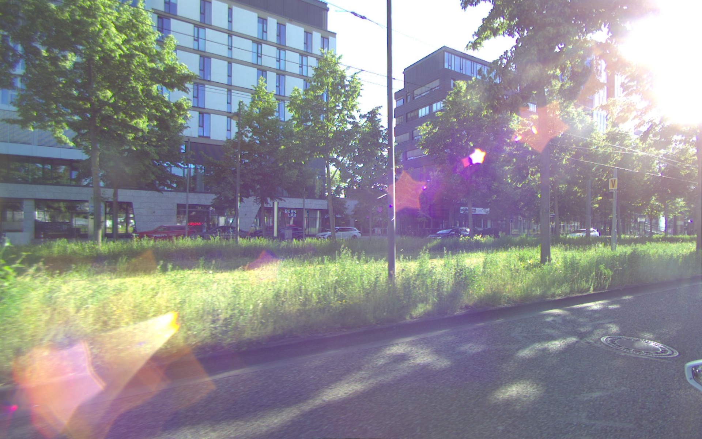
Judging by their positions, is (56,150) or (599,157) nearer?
(56,150)

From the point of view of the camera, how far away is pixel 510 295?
6233 millimetres

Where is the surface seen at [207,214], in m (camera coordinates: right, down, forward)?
(-18.28, -0.95, 45.02)

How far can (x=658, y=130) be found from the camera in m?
12.9

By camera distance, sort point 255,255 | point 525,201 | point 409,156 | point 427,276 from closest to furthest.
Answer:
point 427,276, point 255,255, point 525,201, point 409,156

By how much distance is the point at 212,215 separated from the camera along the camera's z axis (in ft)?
149

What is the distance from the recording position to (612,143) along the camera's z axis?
33.0 metres

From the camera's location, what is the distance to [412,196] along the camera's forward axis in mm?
55502

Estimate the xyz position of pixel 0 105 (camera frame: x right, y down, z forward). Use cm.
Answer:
(-2804, -891, 2855)

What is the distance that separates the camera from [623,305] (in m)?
6.50

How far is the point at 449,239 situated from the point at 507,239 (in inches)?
169

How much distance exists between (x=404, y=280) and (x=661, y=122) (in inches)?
532

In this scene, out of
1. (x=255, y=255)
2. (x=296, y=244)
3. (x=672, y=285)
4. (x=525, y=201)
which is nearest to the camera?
(x=672, y=285)

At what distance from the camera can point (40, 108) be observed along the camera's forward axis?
1365 cm

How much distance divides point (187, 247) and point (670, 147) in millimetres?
46743

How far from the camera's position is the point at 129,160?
21506 millimetres

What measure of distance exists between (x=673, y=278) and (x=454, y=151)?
1394 cm

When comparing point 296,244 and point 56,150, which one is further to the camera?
point 56,150

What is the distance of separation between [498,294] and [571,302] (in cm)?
163

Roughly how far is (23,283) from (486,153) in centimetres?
2299

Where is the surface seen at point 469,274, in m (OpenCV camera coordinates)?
(2.01, 0.88, 6.26)

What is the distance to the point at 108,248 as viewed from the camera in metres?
12.3

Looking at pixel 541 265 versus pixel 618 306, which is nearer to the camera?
pixel 618 306
